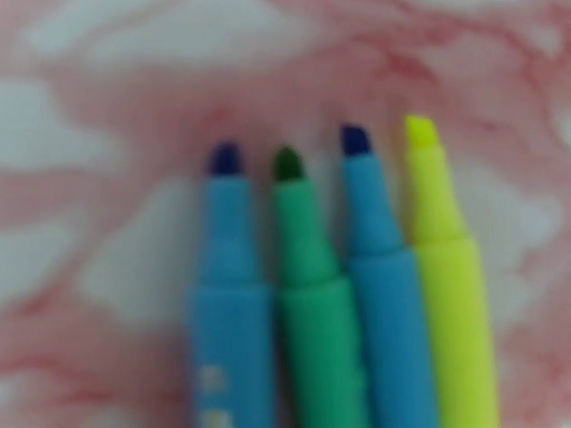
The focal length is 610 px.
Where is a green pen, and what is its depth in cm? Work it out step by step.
Location: (316, 296)
Opposite edges: (290, 373), (363, 362)
Apparent size = sqrt((363 - 290)**2 + (373 - 362)**2) = 74 px
Real size ~ 1.4 cm
Distance from the camera = focal length * real size / apparent size = 610 * 1.4 / 74 = 11.5 cm
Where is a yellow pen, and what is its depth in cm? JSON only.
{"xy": [443, 245], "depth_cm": 11.1}
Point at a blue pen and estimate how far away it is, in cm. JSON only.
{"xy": [384, 267], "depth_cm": 10.8}
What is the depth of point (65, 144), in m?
0.109
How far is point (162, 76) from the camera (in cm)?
11.1
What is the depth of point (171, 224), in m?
0.114
